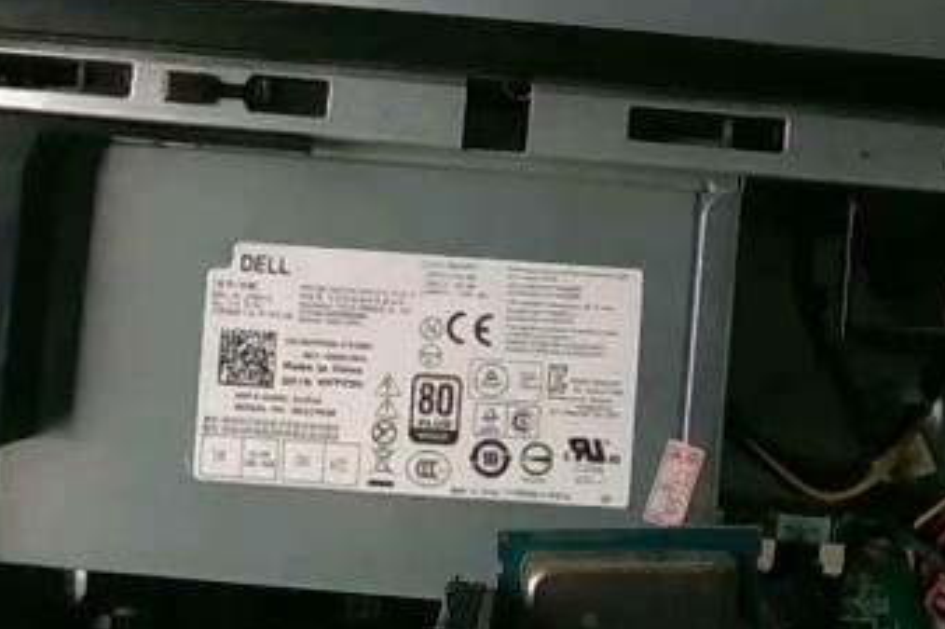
Input: Roughly how long would you say the grey power supply box at pixel x=353, y=362 is, in cm?
Output: approximately 11.4 centimeters
Input: Could a parallel gripper set to 11 centimeters close around the grey power supply box at pixel x=353, y=362?
Output: yes
Input: Where along the depth axis is the grey power supply box at pixel x=353, y=362, counting from the camera, in cm?
Output: approximately 19.7 centimeters
